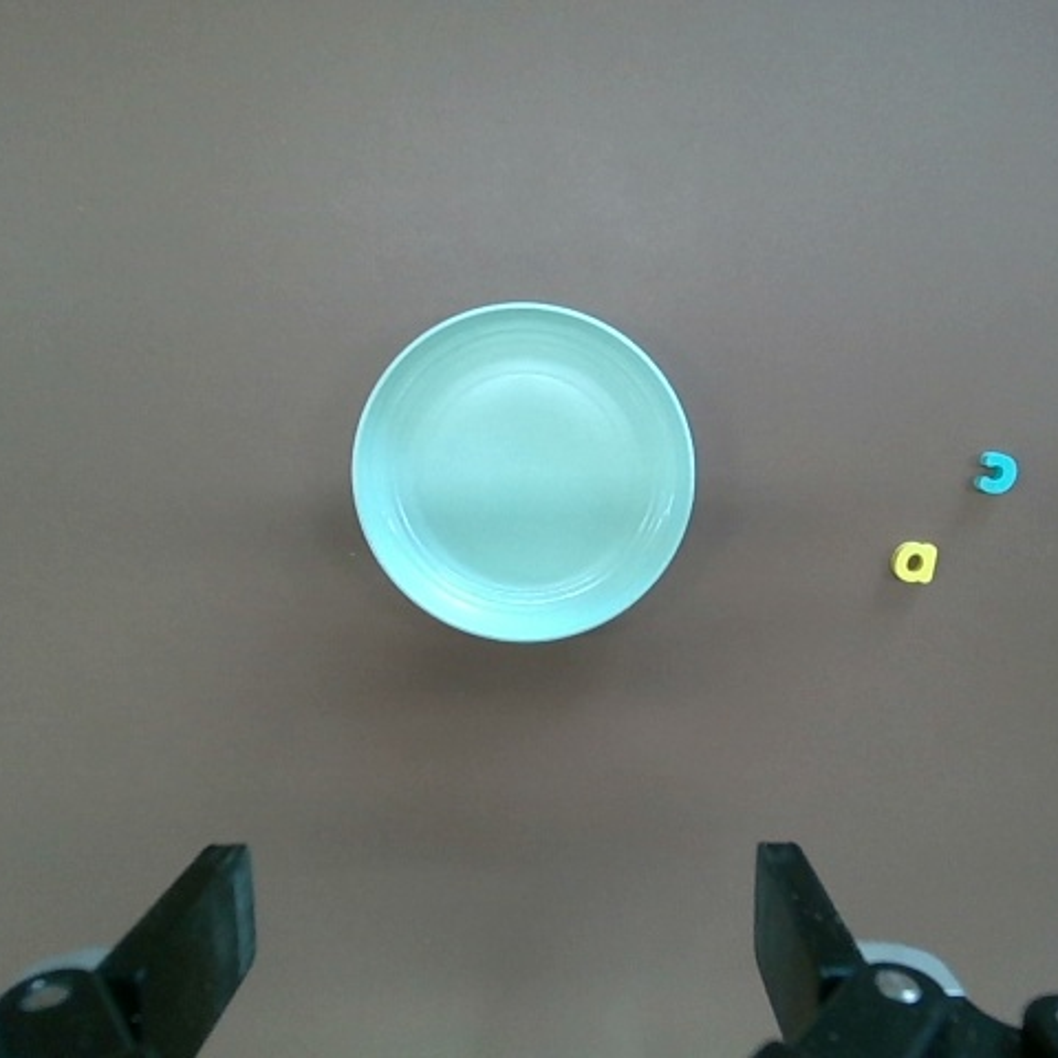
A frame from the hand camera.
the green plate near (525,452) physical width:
19 cm.
